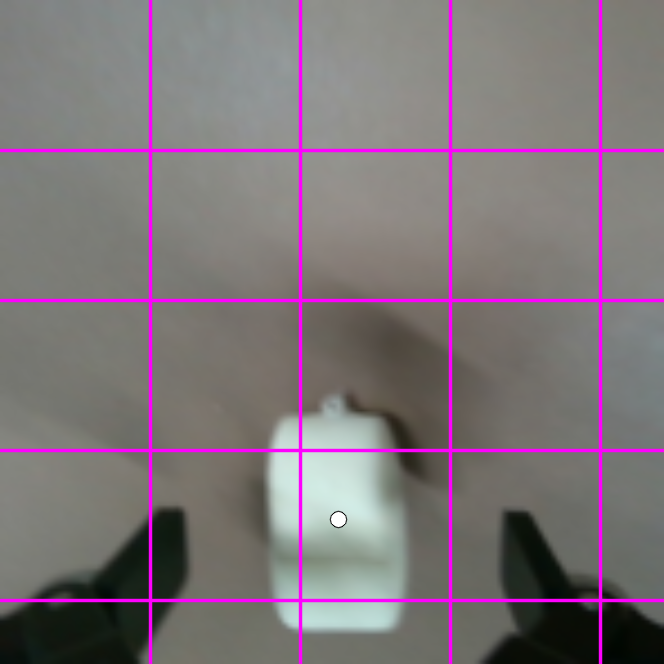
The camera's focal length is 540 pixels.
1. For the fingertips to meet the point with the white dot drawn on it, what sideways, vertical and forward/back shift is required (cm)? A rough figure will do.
The fingertips need to go 0 cm left, 1 cm up and 2 cm back.
